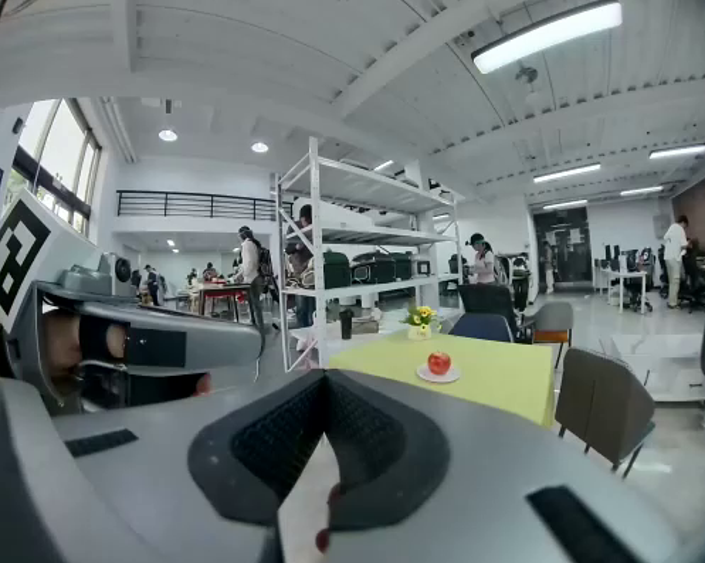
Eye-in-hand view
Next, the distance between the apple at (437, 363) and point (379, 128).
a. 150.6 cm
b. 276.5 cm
b
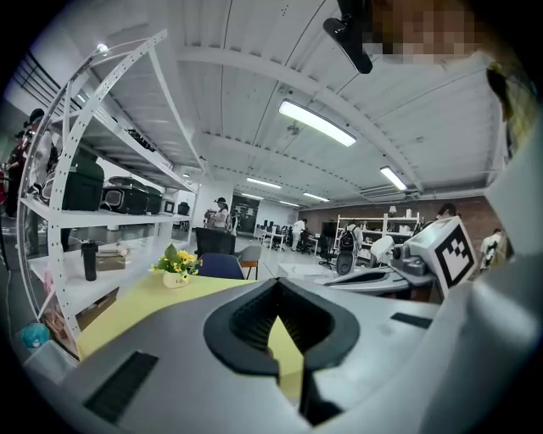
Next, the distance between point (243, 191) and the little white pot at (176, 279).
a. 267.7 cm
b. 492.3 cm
b
